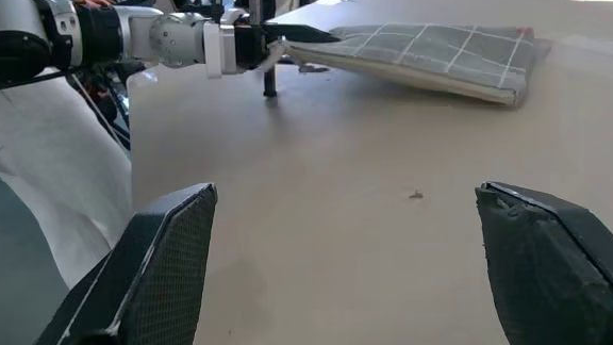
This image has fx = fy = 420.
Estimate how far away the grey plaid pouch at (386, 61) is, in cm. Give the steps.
Actual span ≈ 20.9 cm
Edge pixels: (296, 59), (533, 66)
Apparent span = √((533 − 296)² + (66 − 59)²) = 237 px
Depth = focal length × actual span ÷ apparent span = 420 × 20.9 ÷ 237 = 37.0 cm
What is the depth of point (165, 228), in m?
0.07
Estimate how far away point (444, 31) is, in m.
0.39
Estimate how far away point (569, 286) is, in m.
0.06
